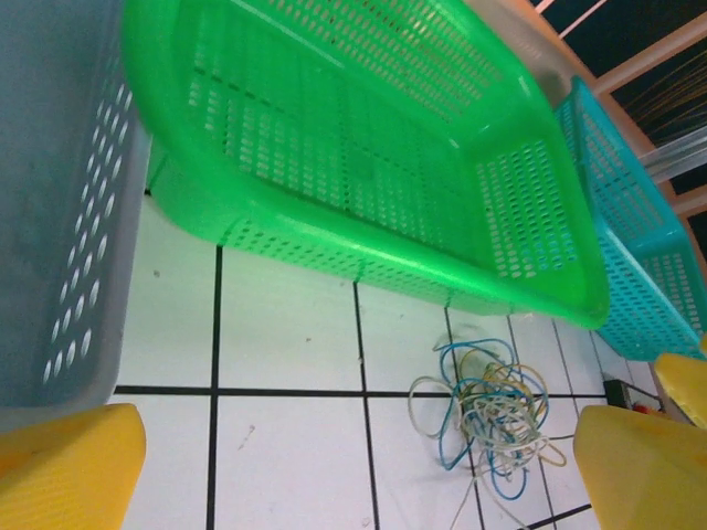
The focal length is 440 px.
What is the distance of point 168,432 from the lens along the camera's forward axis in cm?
19.4

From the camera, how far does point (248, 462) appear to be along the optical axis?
212 mm

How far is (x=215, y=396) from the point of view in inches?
8.38

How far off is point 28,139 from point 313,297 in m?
0.164

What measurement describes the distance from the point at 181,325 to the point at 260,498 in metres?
0.092

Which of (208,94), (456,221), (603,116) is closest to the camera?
(208,94)

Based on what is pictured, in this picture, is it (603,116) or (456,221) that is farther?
(603,116)

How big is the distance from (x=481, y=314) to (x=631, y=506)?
297 mm

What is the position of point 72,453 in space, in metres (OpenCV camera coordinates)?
(-0.046, 0.031, 0.072)

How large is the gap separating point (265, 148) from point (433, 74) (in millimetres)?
199

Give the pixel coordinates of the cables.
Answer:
(486, 417)

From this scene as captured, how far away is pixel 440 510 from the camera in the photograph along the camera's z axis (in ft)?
0.927

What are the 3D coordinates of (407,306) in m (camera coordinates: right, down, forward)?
(0.042, 0.030, 0.333)

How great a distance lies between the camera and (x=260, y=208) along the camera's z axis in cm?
15.0

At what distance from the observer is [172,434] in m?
0.194

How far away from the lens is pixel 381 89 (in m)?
0.397

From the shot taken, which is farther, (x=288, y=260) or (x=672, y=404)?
(x=672, y=404)

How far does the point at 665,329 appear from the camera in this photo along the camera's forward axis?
495 mm
